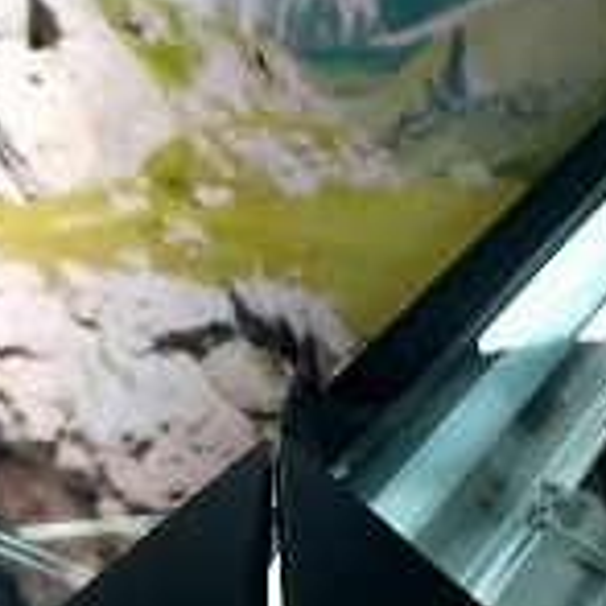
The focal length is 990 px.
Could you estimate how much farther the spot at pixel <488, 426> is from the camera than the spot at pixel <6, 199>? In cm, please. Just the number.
21.9
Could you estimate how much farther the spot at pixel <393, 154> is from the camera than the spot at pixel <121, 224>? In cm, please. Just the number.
13.2
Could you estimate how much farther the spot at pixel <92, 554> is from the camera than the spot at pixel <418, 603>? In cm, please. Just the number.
33.6
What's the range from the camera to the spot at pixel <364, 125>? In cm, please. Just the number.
57.6
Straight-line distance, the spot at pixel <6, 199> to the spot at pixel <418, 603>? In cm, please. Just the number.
34.8
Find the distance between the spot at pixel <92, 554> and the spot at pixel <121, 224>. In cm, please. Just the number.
15.3
